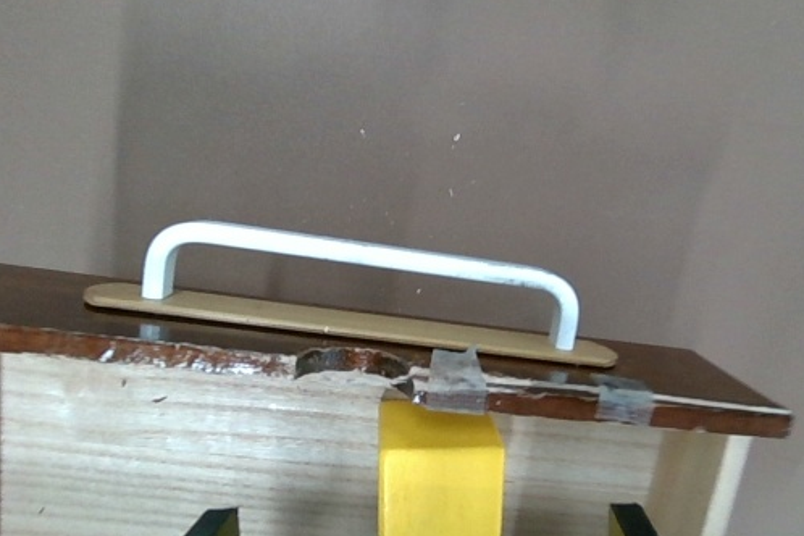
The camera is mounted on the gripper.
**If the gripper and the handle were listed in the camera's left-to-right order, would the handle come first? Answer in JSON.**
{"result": "yes"}

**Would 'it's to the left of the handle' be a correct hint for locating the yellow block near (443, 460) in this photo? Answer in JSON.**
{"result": "no"}

